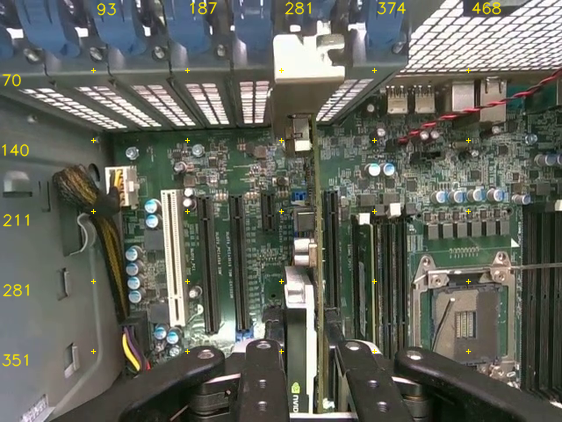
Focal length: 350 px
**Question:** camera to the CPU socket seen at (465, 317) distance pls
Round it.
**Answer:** Approx. 0.24 m

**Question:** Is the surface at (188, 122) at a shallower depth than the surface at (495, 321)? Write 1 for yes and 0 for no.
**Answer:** 1

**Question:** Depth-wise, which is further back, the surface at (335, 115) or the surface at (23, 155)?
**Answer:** The surface at (335, 115)

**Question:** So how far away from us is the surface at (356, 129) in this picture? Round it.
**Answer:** Approx. 0.23 m

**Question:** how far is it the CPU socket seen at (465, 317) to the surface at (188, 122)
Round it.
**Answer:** Approx. 0.23 m

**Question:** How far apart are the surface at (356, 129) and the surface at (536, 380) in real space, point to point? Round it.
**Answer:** Approx. 0.22 m

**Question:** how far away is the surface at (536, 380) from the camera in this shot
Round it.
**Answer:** Approx. 0.25 m

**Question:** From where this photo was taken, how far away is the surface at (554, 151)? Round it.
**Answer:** Approx. 0.24 m

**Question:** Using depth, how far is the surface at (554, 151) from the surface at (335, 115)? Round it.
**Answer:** Approx. 0.17 m

